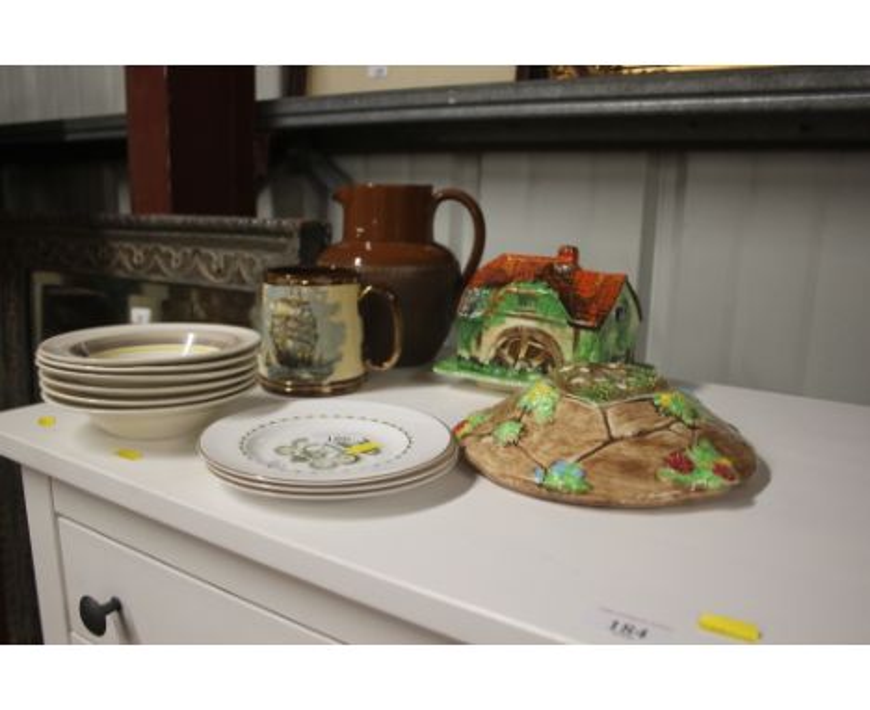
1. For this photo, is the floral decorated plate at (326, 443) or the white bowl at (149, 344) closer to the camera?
The floral decorated plate.
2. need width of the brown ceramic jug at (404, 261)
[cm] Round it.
17 cm.
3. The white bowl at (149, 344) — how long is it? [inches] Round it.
8 in.
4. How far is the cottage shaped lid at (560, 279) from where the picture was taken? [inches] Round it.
37 in.
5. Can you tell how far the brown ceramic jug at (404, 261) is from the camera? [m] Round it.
1.01 m.
